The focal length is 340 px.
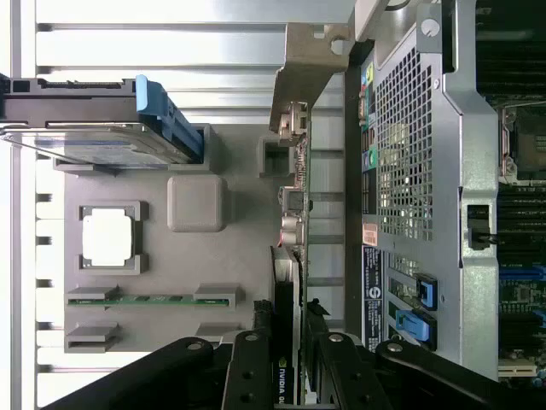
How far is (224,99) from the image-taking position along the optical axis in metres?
0.244

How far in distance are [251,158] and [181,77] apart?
81 millimetres

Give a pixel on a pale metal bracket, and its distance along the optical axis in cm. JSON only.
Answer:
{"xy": [303, 67], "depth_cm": 11.6}

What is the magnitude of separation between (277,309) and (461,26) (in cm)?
14.5

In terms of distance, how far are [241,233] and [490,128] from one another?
0.525 feet

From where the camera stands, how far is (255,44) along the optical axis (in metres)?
0.246

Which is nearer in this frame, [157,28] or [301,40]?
[301,40]

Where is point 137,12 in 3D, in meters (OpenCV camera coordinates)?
(-0.099, -0.145, 0.245)

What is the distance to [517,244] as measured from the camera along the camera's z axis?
0.740ft

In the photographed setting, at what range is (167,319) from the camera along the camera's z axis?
234mm

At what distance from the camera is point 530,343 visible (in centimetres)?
22.5

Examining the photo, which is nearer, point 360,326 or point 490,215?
point 490,215

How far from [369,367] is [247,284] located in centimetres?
15.8

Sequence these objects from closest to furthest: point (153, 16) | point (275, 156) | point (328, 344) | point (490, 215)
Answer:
point (328, 344), point (490, 215), point (275, 156), point (153, 16)

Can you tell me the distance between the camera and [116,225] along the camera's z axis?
22.4 cm

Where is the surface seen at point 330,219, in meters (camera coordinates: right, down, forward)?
(0.043, 0.008, 0.245)

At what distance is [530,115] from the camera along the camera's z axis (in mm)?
225

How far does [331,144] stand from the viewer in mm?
245
